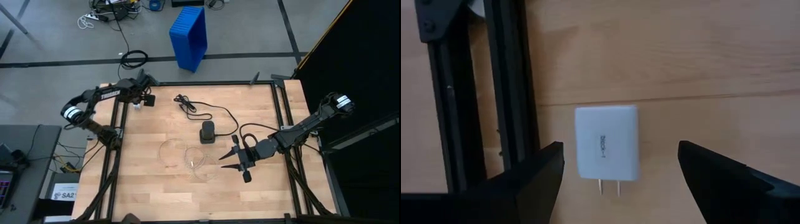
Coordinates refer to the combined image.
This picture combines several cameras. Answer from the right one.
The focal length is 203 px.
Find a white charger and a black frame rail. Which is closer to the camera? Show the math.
White charger: at (607, 143), depth ~ 12.2 cm
Black frame rail: at (507, 93), depth ~ 14.5 cm
Compare the depths: 12.2 < 14.5
Closer: white charger
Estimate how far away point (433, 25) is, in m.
0.145
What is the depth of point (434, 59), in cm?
15.0
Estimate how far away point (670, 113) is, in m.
0.138
